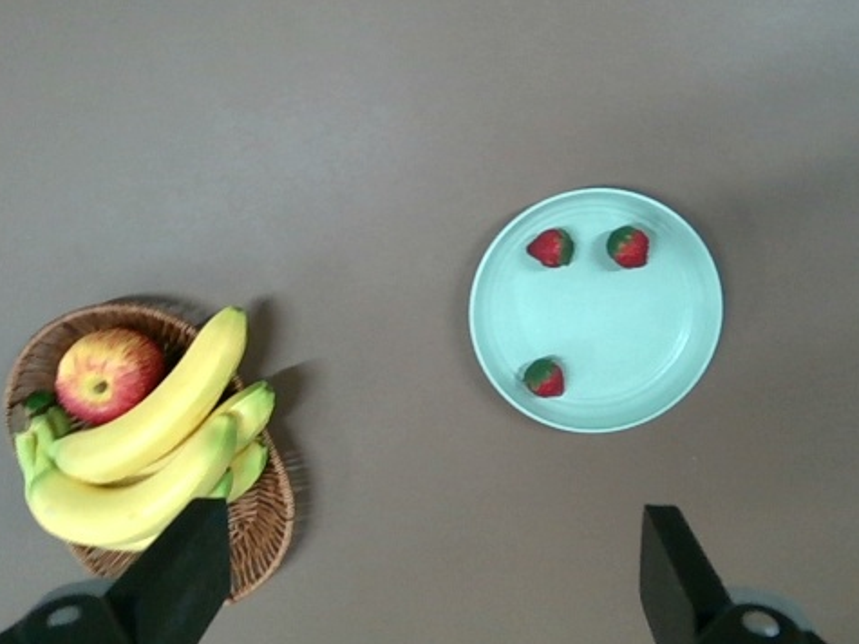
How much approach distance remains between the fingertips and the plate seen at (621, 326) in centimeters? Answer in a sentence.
Depth-wise, along the approach, the plate seen at (621, 326) lies in front of the fingers by 41.3cm.

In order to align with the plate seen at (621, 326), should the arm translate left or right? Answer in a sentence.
Relative to the end effector, the plate seen at (621, 326) falls on the right.

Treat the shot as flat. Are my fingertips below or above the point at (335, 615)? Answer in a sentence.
In the shot, the fingertips are above the point at (335, 615).

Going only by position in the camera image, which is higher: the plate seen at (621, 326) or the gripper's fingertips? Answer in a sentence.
In the camera image, the plate seen at (621, 326) appears higher than the gripper's fingertips.

